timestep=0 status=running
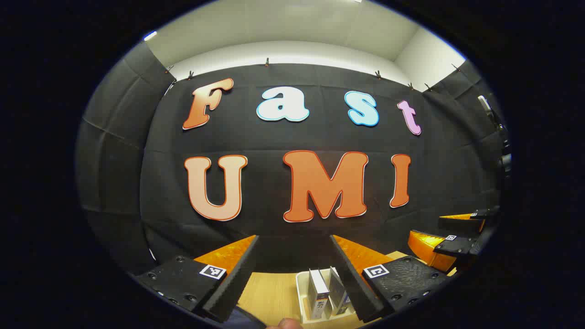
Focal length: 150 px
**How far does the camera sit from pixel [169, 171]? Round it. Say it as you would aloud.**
Fifty-four centimetres

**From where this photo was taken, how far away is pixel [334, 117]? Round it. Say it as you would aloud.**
Fifty-nine centimetres

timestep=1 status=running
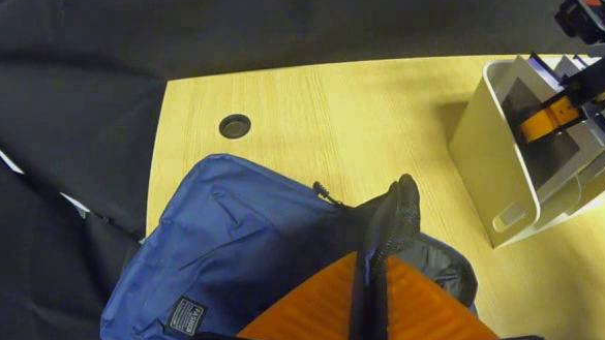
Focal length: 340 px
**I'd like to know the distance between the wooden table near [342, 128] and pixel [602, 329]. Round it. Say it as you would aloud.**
Sixty-three centimetres

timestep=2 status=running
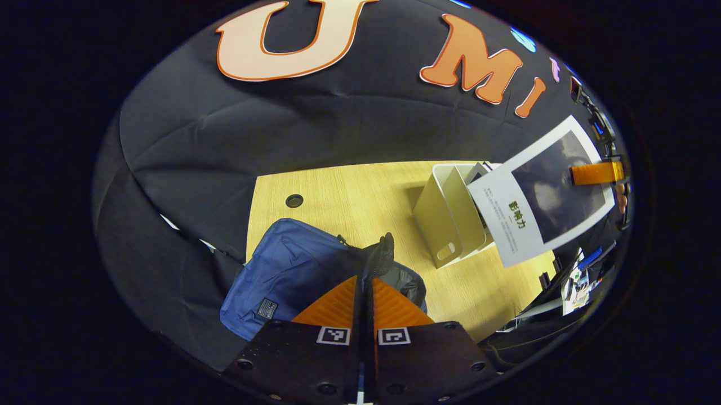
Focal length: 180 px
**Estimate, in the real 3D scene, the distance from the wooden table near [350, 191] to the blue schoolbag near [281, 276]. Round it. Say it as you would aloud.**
Thirty-eight centimetres

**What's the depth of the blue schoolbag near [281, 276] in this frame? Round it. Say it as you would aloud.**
Thirty-one centimetres

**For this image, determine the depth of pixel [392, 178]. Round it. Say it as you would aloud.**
Sixty-five centimetres

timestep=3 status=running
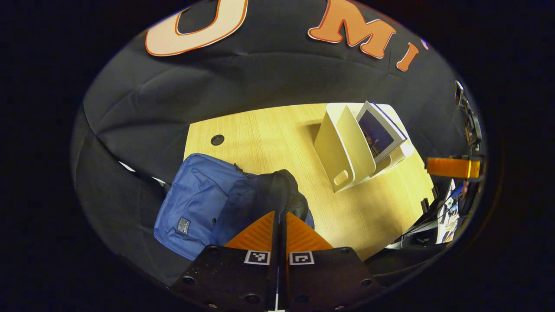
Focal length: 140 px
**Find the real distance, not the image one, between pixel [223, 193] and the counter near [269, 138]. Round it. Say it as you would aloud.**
Thirty-one centimetres

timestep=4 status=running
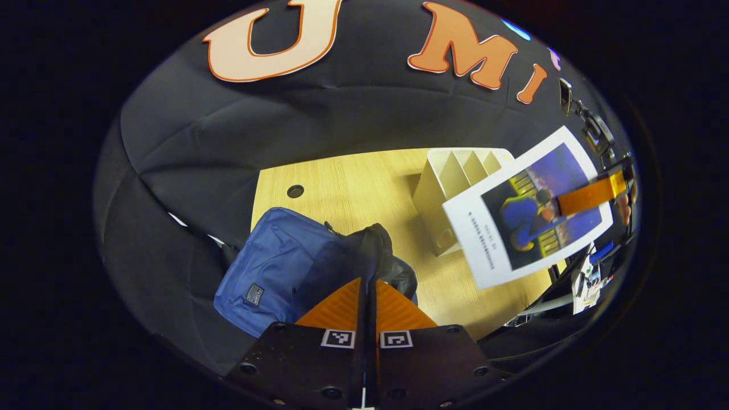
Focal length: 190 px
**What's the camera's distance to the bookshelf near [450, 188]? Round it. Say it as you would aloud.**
Forty-seven centimetres

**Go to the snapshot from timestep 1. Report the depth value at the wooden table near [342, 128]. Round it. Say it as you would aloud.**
Fifty-seven centimetres

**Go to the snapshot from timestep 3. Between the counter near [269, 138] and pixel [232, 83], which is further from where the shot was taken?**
The counter near [269, 138]

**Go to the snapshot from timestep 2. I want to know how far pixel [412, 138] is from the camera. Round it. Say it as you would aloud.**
Fifty-six centimetres

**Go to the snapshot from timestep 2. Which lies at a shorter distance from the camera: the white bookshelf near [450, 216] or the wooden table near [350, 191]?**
The white bookshelf

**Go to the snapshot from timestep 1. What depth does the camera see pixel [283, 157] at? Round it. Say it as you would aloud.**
Fifty-five centimetres

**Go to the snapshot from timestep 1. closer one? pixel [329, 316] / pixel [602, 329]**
Pixel [329, 316]

